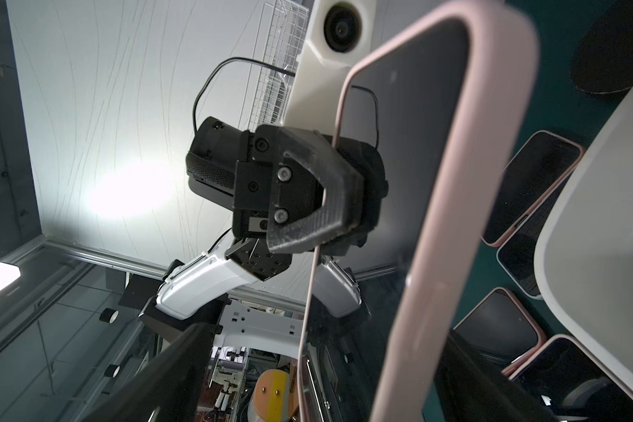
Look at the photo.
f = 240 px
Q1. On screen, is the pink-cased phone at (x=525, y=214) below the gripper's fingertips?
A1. No

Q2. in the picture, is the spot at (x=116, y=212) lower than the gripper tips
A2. No

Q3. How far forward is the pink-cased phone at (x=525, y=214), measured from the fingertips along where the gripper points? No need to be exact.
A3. 0.21 m

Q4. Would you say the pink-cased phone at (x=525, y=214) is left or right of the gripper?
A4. Right

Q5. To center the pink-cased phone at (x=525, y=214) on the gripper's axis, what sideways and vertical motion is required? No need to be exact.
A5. Right 0.27 m, then down 0.06 m

